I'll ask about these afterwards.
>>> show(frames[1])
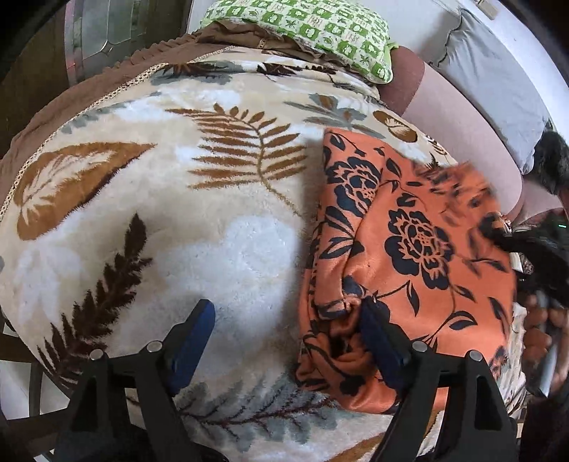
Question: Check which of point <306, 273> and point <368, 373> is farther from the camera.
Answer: point <306, 273>

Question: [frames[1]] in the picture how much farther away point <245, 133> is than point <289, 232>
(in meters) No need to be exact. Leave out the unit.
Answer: 0.05

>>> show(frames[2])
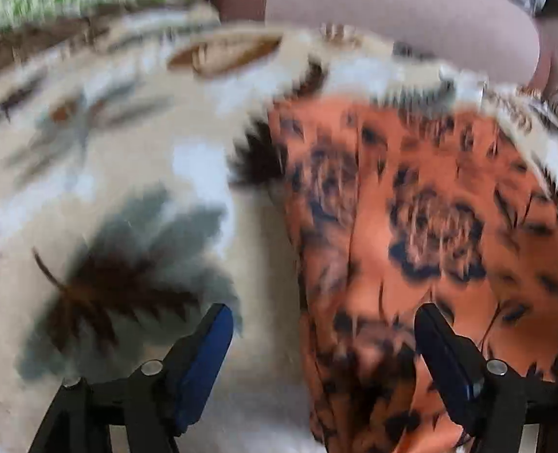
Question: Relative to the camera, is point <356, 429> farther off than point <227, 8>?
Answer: No

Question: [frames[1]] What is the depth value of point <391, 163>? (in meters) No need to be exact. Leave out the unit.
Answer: 0.19

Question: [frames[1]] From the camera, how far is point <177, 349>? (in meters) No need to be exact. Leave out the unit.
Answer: 0.07

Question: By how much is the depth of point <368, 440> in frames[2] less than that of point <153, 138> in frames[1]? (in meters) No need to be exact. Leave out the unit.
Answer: 0.07

